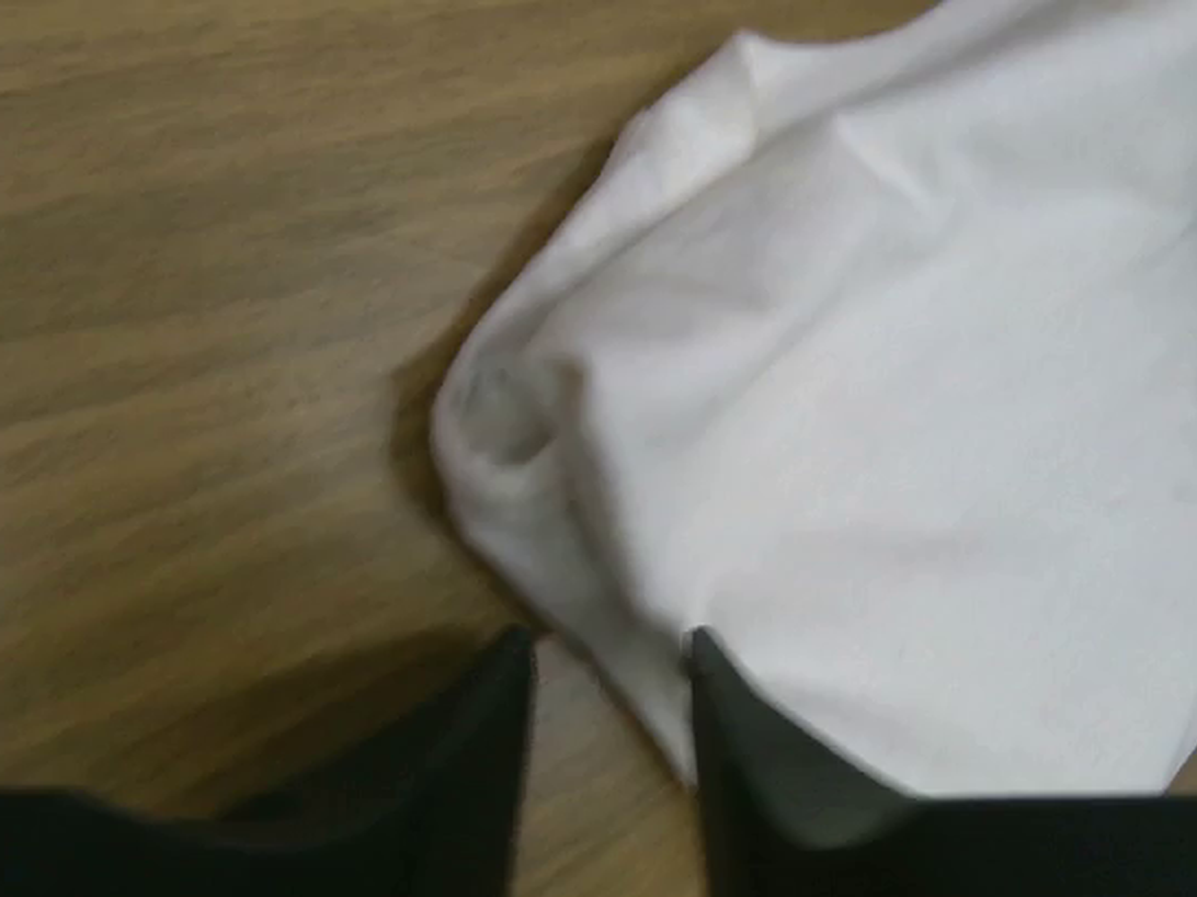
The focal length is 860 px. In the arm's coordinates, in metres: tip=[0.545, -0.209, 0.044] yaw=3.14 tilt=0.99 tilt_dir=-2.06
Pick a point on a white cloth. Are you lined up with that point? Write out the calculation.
White cloth: at (891, 382)
Where the gripper would land, going straight down: (578, 638)
Error right in the image ≈ 0.073 m
Error up in the image ≈ 0.051 m
Image right, in the arm's axes = (cos(yaw), sin(yaw)) = (cos(3.14), sin(3.14)) = (-1.000, 0.002)
Image up, in the arm's axes = (-sin(yaw), cos(yaw)) = (-0.002, -1.000)
Move = error right × image right + error up × image up = 0.073 × (-1.000, 0.002) + 0.051 × (-0.002, -1.000) = (-0.073, -0.051) m
Target = tip + move = (0.545, -0.209) + (-0.073, -0.051) = (0.472, -0.260) m
Length of the move = √((-0.073)² + (-0.051)²) = 0.089 m
Lined up (within 0.02 m)? 0.089 ≥ 0.02, so no
